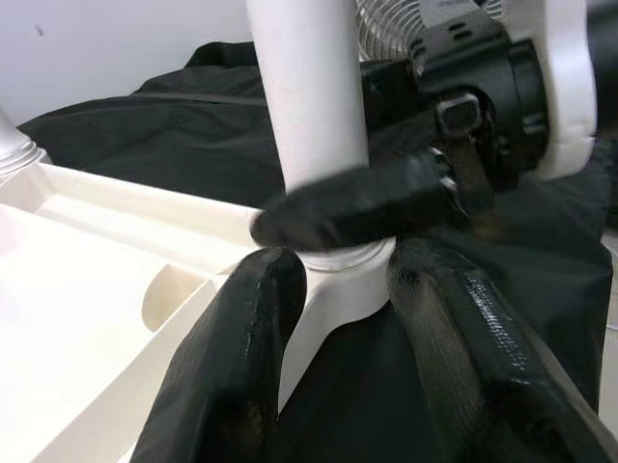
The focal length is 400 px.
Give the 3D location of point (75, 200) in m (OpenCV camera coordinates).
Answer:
(-0.185, -0.023, 0.312)

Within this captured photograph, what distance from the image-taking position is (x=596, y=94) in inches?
4.27

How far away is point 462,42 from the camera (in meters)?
0.12

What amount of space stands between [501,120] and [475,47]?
0.02 metres

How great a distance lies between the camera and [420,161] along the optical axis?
0.380 ft

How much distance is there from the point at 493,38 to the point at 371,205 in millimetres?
60

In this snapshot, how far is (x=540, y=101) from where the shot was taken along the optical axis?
114 mm

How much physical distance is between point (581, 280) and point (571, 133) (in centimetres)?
14.0

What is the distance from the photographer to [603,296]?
0.21 metres

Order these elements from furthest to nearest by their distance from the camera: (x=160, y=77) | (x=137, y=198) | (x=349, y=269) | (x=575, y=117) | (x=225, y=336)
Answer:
(x=160, y=77), (x=137, y=198), (x=349, y=269), (x=575, y=117), (x=225, y=336)

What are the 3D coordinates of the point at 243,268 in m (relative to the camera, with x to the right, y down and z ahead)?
(-0.014, 0.008, 0.083)

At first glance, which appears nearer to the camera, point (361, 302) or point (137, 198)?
point (361, 302)

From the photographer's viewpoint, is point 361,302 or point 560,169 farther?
point 361,302

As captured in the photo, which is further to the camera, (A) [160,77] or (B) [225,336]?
(A) [160,77]

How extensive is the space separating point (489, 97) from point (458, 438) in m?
0.09

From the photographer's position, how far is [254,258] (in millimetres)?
90

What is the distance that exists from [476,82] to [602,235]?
18.6 cm

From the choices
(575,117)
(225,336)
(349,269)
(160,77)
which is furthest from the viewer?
(160,77)

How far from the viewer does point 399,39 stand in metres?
0.49

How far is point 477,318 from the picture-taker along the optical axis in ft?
0.21

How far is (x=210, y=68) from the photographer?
24.82 inches

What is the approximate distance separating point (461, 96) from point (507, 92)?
13mm

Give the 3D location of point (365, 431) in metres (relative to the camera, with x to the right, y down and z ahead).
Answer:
(0.023, 0.088, 0.172)
